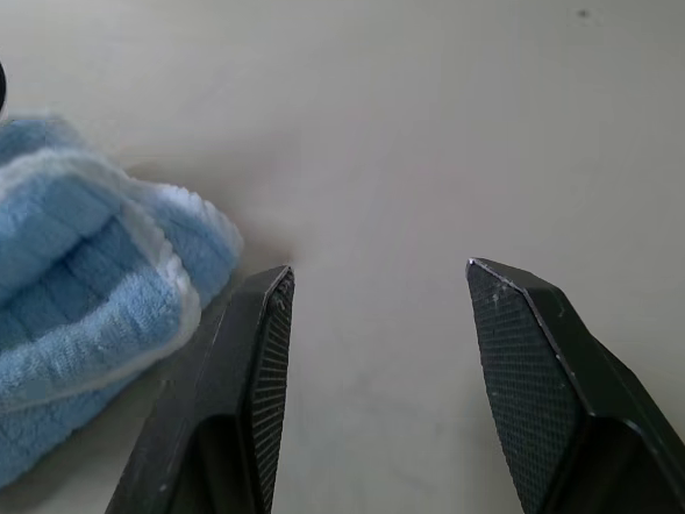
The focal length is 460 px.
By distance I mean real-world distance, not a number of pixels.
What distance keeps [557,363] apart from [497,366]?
0.073 feet

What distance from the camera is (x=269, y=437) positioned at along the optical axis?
7.2 cm

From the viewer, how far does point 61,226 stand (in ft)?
0.45

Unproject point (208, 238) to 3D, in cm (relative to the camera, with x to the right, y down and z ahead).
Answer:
(-4.9, -0.7, 16.8)

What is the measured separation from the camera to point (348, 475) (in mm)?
131

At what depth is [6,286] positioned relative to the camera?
133 mm

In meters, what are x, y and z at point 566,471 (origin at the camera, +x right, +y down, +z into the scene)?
(0.031, 0.030, 0.063)

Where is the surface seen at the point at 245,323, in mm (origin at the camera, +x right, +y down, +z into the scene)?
(-15, 11, 73)

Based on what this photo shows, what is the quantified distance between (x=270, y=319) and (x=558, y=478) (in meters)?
0.05

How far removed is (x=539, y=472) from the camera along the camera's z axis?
0.07 meters

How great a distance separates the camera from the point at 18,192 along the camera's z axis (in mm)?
130

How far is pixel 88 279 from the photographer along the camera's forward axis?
14.4cm

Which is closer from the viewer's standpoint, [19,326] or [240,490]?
[240,490]

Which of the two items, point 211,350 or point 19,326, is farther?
point 19,326

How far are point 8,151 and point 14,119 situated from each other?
0.02 metres

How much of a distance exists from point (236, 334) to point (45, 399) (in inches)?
3.95

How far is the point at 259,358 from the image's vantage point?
2.66 inches

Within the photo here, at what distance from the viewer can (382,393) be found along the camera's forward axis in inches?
5.67

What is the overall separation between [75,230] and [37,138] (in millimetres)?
43

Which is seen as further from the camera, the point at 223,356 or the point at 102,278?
the point at 102,278
